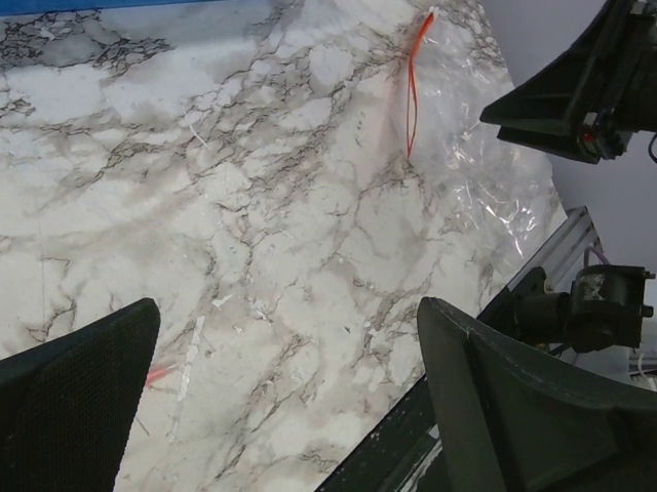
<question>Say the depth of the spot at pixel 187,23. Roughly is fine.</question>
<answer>367 millimeters</answer>
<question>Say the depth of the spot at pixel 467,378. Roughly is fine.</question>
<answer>107 millimeters</answer>
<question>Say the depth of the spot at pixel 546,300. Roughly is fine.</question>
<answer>554 millimeters</answer>
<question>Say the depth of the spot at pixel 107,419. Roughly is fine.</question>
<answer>106 millimeters</answer>
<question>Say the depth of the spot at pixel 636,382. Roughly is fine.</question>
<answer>791 millimeters</answer>
